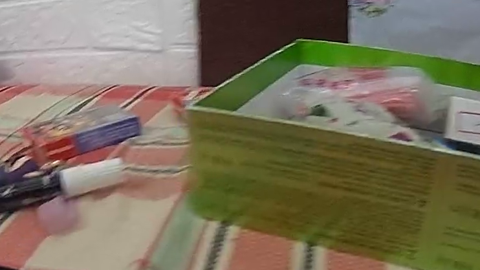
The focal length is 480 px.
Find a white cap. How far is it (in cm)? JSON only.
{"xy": [79, 179], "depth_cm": 30.6}
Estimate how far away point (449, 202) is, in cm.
21.1
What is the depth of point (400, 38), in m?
0.470
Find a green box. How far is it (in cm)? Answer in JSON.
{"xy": [446, 212], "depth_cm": 21.4}
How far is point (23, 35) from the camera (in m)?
0.598
